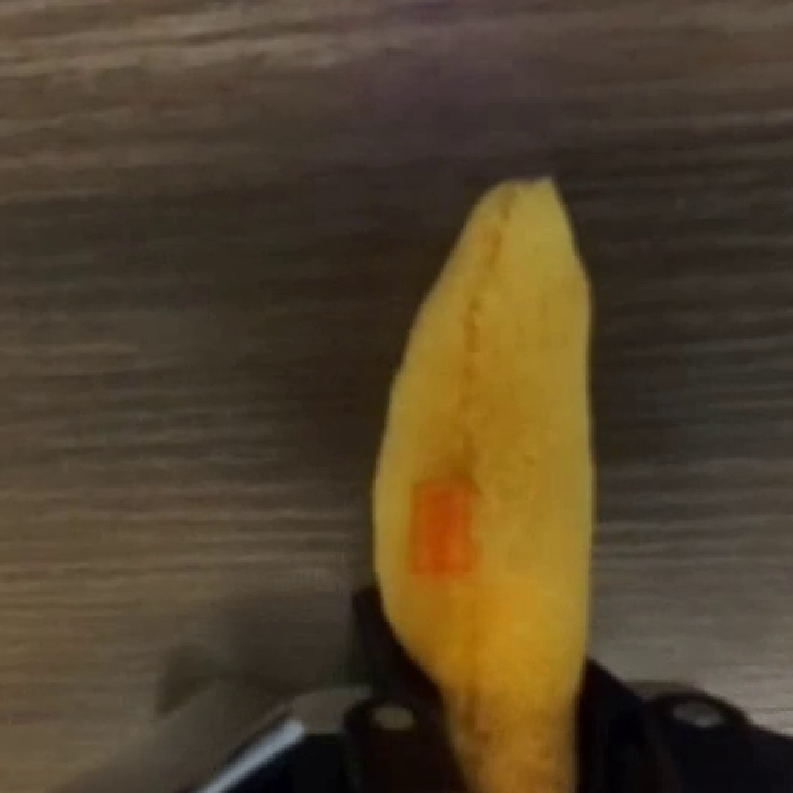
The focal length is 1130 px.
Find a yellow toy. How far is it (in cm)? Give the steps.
Pixel: (488, 440)
Endpoints: (375, 550), (591, 550)
Span in the image = 591 - 375 = 216 px
Real span ≈ 2.7 cm
Distance = focal length * real span / span in the image = 1130 * 2.7 / 216 = 14.1 cm
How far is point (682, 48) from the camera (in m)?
0.131
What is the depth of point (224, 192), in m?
0.144
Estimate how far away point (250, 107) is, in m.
0.138
